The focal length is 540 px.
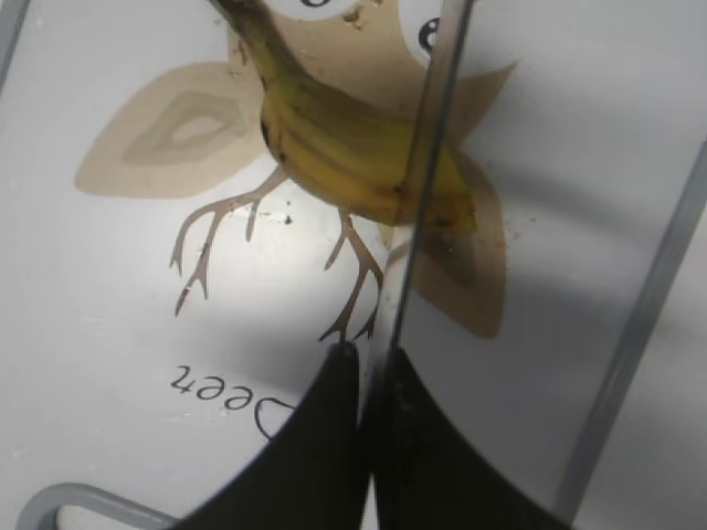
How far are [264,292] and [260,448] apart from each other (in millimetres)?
52

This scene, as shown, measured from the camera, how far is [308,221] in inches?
6.53

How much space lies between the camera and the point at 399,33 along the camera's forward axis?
154 millimetres

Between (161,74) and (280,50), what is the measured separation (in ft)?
0.130

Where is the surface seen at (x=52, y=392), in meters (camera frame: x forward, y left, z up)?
(0.175, 0.098, -0.046)

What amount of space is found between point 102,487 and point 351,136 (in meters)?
0.141

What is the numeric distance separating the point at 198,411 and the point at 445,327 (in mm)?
83

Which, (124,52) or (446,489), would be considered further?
(124,52)

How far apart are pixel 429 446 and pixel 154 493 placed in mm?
135

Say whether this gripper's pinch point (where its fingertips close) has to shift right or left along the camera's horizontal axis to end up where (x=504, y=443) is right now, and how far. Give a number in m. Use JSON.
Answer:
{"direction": "right", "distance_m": 0.045}

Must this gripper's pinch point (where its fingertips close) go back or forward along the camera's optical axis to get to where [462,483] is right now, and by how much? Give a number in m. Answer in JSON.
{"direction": "back", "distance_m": 0.050}

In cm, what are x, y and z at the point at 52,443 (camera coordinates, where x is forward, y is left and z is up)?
(17.7, 9.9, -6.3)

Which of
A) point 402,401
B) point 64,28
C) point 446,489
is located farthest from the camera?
point 64,28

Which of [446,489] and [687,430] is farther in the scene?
[687,430]

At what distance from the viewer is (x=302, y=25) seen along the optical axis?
0.497 ft

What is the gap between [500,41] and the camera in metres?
0.159

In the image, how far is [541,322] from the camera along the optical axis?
0.170 meters

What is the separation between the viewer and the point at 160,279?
17.0 centimetres

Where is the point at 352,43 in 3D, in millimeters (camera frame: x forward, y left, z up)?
(153, 1, 57)

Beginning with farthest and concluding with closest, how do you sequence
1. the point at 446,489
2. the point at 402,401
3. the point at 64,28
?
the point at 64,28 > the point at 402,401 > the point at 446,489

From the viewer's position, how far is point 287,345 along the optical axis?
171 millimetres

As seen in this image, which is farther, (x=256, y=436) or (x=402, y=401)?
(x=256, y=436)

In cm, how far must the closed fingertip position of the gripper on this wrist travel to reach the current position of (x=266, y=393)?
6.3

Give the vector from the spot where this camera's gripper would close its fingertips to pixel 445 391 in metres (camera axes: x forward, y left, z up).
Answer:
(0.052, -0.026, -0.013)

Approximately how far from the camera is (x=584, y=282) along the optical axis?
0.168m

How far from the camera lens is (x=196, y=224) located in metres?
0.167

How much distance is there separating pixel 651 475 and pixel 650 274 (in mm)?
66
